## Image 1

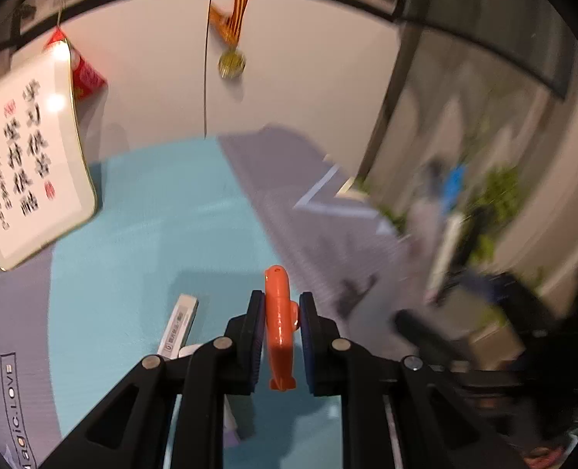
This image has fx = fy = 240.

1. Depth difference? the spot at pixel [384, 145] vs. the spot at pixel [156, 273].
59.1 centimetres
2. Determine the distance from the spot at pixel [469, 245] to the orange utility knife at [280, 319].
12.8 centimetres
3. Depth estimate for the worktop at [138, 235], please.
21.0 centimetres
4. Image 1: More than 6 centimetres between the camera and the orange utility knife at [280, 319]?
yes
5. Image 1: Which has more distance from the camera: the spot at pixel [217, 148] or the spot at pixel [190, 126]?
the spot at pixel [190, 126]
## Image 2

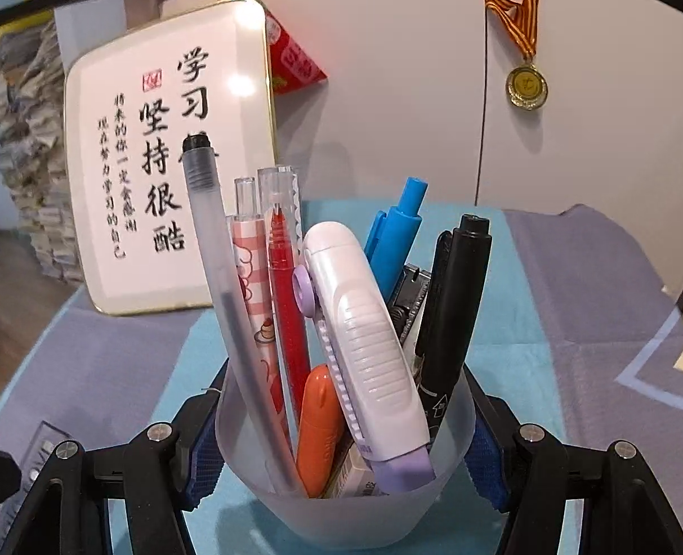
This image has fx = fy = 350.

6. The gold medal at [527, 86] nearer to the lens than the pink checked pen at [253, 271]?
no
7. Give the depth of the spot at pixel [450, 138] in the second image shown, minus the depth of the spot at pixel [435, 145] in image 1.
-9.9 centimetres
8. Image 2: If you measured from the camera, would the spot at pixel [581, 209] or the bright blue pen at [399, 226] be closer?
the bright blue pen at [399, 226]
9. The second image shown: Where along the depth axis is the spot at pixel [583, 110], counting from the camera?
37.0 centimetres
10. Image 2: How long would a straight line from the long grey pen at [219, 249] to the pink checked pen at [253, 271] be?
1.2 centimetres
